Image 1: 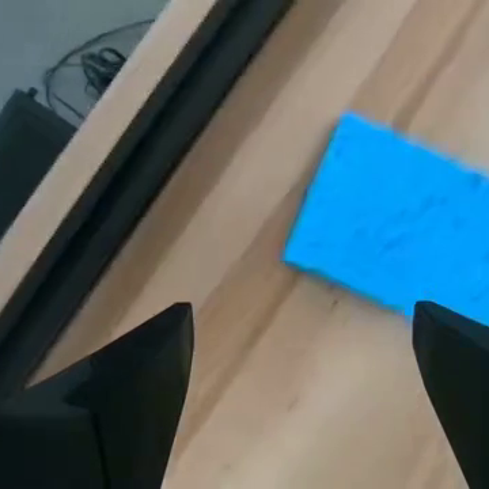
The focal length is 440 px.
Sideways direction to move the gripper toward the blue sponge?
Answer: right
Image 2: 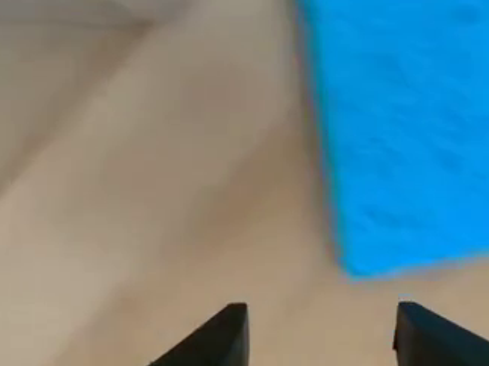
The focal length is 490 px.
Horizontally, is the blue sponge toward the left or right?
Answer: right
